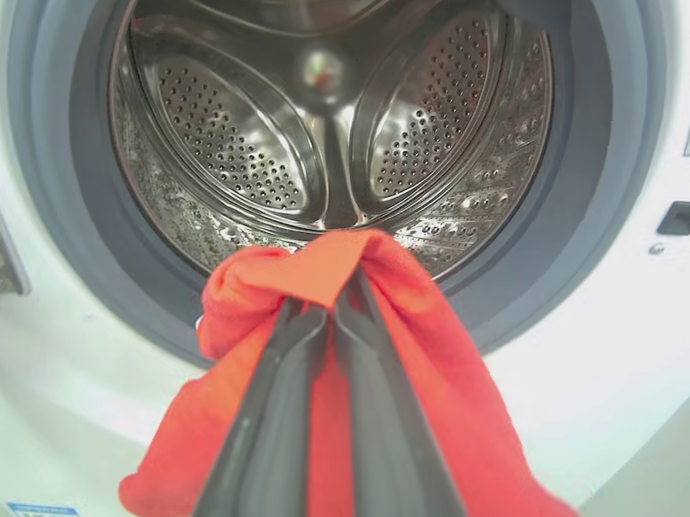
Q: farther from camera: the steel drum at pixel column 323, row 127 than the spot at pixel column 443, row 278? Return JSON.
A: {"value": true}
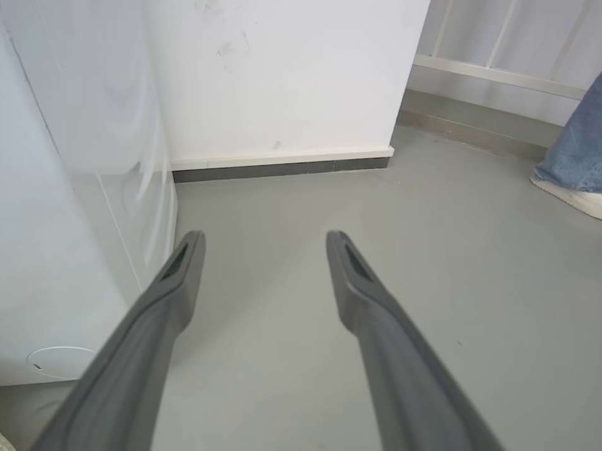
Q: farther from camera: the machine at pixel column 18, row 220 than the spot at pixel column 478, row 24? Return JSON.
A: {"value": false}
